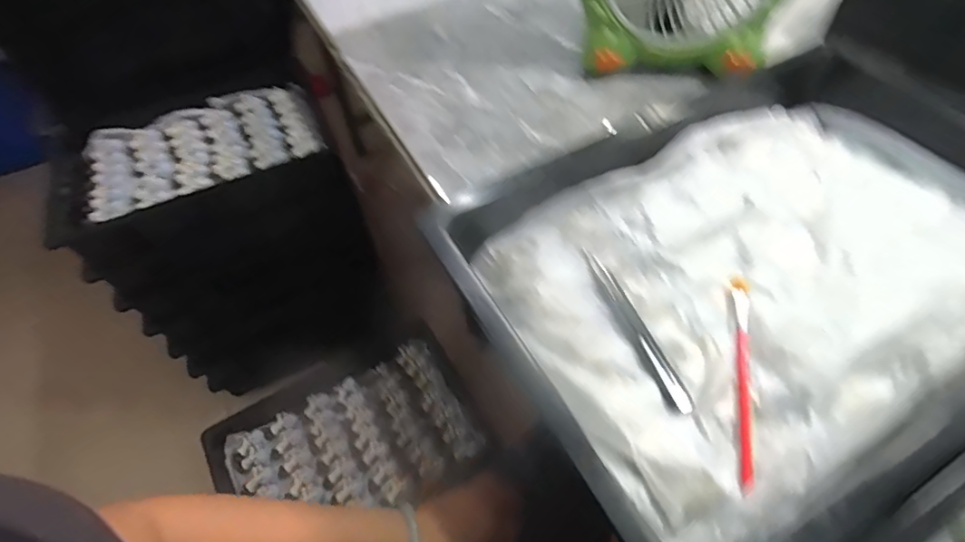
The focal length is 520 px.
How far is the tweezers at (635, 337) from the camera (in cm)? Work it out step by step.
Edges: (585, 249), (688, 415)
Actual size across the line of sight ≈ 15.0 cm
Size in pixels = √((688 - 585)² + (415 - 249)²) = 195 px
Distance = focal length · actual size / size in pixels = 520 · 15.0 / 195 = 40.0 cm
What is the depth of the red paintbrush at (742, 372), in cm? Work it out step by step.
Edges: (738, 275), (750, 490)
Actual size across the line of sight ≈ 15.2 cm
Size in pixels = √((750 - 738)² + (490 - 275)²) = 215 px
Distance = focal length · actual size / size in pixels = 520 · 15.2 / 215 = 36.8 cm
